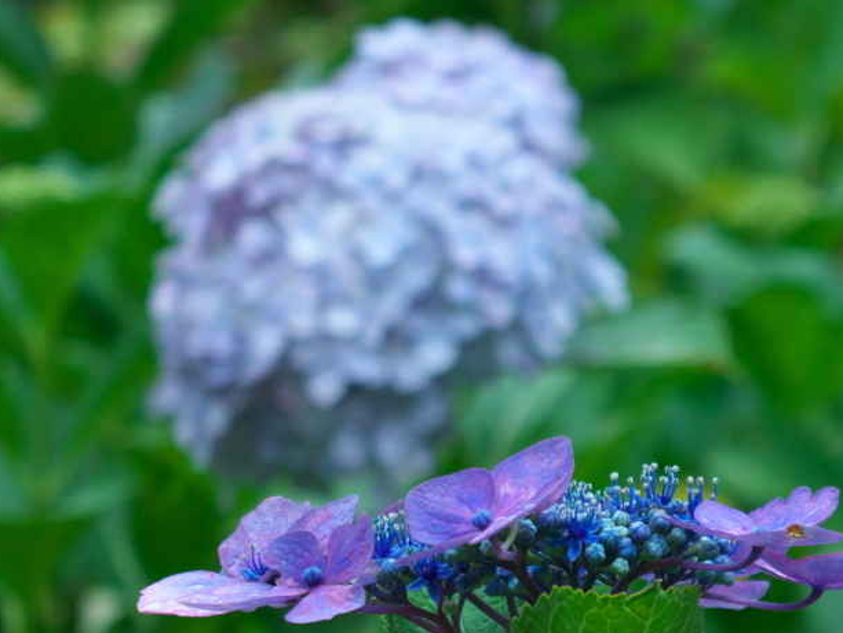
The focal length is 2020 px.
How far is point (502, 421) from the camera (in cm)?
78.4
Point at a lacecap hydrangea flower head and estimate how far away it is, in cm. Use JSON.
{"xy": [517, 545], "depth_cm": 33.9}
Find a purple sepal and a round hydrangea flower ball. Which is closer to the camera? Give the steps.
Purple sepal: pixel (488, 495), depth ≈ 33.3 cm
Round hydrangea flower ball: pixel (358, 277), depth ≈ 66.6 cm
Compare the depths: 33.3 < 66.6
Answer: purple sepal
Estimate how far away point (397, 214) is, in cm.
67.5
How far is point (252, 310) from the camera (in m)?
0.669
